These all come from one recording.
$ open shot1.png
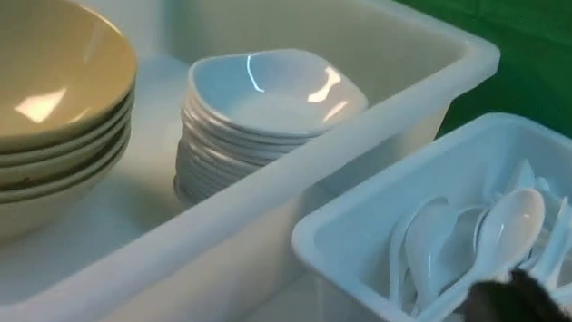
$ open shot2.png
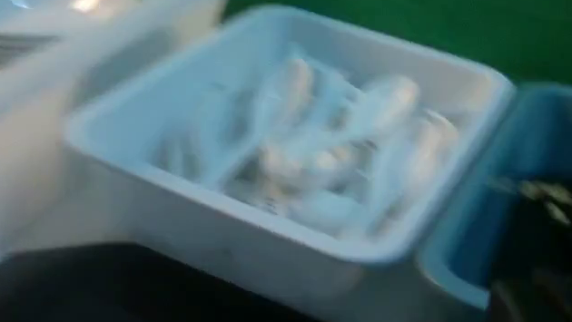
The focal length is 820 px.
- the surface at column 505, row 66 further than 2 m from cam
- No.
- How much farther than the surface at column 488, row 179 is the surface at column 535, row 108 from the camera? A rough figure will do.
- 0.10 m.
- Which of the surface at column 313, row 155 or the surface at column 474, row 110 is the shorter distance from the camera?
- The surface at column 313, row 155.
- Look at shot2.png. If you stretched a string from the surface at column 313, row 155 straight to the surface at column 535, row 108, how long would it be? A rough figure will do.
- 0.19 m.
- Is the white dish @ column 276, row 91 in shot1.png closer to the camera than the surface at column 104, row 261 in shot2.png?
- No.
